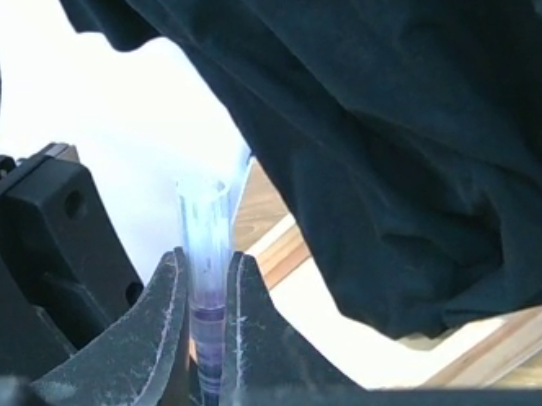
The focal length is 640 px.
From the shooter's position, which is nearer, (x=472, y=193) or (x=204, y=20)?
(x=472, y=193)

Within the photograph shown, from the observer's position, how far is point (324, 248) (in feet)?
1.61

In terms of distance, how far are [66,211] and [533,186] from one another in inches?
10.65

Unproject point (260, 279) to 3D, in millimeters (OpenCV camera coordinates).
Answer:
(-2, 15, 129)

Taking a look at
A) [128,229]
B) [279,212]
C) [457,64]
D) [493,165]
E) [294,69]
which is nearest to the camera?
[457,64]

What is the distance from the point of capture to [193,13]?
37.2 cm

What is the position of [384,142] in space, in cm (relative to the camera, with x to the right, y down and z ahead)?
(6.7, -3.6, 38.4)

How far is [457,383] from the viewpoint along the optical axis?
1.502 ft

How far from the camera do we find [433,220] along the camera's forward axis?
0.41 m

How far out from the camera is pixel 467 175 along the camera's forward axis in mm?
336

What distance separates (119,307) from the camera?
0.572 ft

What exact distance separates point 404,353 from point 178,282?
39.8cm

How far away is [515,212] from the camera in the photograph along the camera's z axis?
0.35 metres

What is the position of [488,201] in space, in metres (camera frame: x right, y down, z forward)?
(0.115, -0.001, 0.344)

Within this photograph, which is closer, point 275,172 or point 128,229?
point 275,172

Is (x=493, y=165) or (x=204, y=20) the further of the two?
(x=204, y=20)

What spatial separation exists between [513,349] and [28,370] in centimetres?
37.1

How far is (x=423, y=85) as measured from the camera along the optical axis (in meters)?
0.30

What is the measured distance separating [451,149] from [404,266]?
0.413ft

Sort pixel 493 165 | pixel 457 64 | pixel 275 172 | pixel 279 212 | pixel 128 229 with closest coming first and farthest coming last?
pixel 457 64 < pixel 493 165 < pixel 275 172 < pixel 279 212 < pixel 128 229

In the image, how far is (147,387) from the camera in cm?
7.8

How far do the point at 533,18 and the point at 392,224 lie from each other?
0.531ft

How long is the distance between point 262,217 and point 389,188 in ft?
1.04
